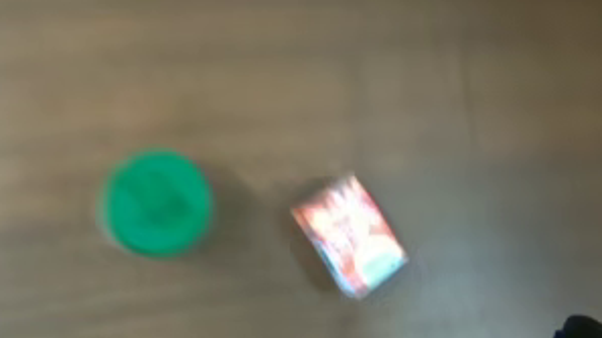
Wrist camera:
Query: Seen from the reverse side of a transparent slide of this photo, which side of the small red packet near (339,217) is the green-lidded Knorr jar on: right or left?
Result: Right
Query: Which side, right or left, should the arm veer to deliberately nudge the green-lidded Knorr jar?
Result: Left
